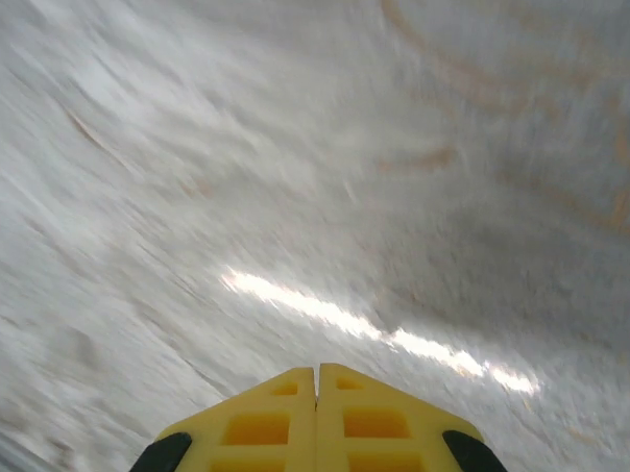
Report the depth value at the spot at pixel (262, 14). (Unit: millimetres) About 130 millimetres.
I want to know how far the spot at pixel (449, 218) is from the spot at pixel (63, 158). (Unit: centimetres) Straight line: 16.1 centimetres.
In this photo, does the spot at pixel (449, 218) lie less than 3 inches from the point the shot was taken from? nope
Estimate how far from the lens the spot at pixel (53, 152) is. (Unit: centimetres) Close to 17.6 centimetres.
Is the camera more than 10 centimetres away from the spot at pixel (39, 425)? yep
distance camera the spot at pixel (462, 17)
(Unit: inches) It's 4.3 inches away.
